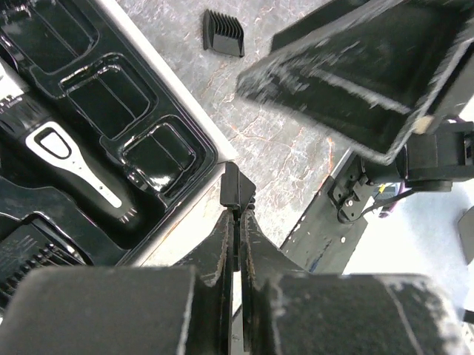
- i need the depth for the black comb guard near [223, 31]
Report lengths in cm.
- The camera is 32.1 centimetres from the black comb guard near [223, 31].
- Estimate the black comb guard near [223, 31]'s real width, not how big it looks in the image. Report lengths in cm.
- Just about 4.8 centimetres.
